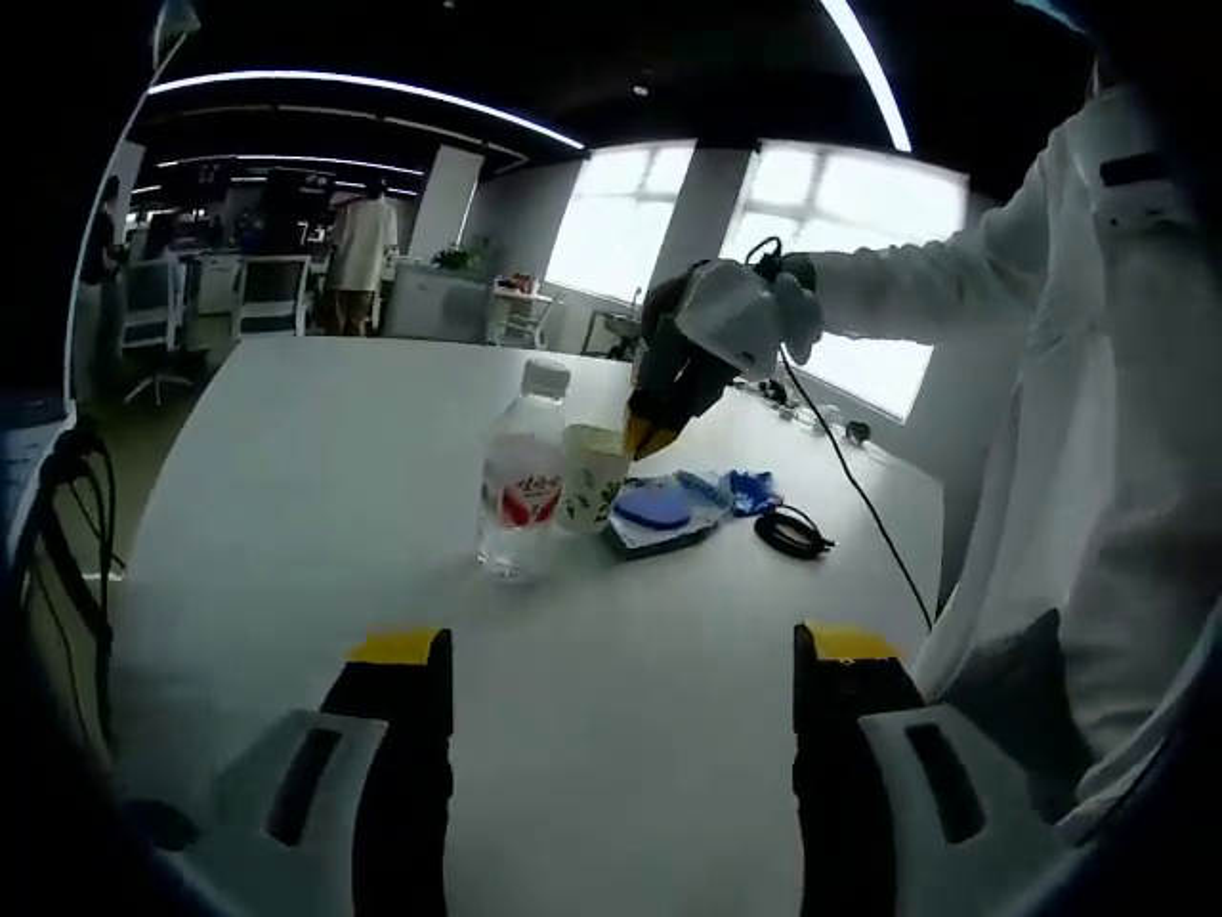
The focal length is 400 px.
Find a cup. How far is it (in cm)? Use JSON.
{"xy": [596, 459], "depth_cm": 32.3}
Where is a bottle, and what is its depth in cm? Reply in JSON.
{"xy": [524, 467], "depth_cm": 26.4}
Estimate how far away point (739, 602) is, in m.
0.371
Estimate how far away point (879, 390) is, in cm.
212.1
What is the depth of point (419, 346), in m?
0.863
